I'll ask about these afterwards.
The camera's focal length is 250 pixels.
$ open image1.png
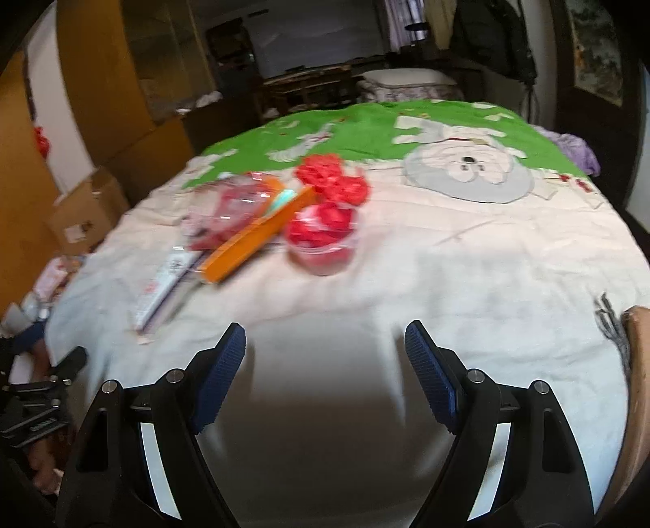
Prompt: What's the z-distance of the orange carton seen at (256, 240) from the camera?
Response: By my estimate, the orange carton seen at (256, 240) is 17.8 cm from the camera.

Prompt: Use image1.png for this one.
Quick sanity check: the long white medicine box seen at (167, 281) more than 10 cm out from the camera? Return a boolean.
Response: true

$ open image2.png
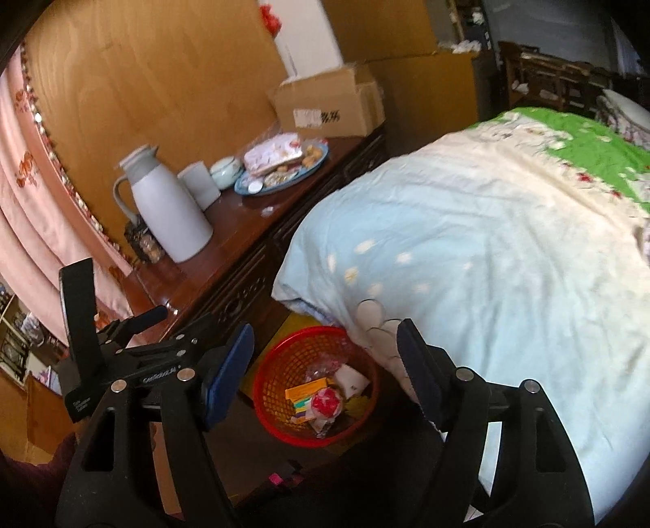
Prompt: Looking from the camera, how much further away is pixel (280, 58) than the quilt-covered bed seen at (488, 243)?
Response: Relative to the quilt-covered bed seen at (488, 243), pixel (280, 58) is further back by 67.9 cm.

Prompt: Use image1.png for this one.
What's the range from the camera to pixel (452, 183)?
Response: The photo places pixel (452, 183) at a depth of 23.0 cm.

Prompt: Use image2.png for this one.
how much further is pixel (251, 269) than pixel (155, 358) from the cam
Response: The distance from the camera to pixel (251, 269) exceeds that to pixel (155, 358) by 42.9 cm.

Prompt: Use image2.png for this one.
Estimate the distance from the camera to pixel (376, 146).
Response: Looking through the camera, pixel (376, 146) is about 88.2 cm away.

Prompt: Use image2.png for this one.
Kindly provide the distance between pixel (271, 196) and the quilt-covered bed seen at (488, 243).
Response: Taking depth into account, pixel (271, 196) and the quilt-covered bed seen at (488, 243) are 57.2 cm apart.

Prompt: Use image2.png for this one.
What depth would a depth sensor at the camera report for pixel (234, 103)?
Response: The estimated depth of pixel (234, 103) from the camera is 81.3 cm.

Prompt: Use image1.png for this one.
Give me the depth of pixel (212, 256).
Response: Measured from the camera, pixel (212, 256) is 16.0 cm away.

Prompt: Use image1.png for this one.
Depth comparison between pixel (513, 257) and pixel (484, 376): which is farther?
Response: For pixel (513, 257) versus pixel (484, 376), the deeper object is pixel (513, 257).

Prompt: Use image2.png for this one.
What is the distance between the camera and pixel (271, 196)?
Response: The distance between the lens and pixel (271, 196) is 66.2 cm.

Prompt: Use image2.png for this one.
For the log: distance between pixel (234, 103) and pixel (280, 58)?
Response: Taking depth into account, pixel (234, 103) and pixel (280, 58) are 36.7 cm apart.

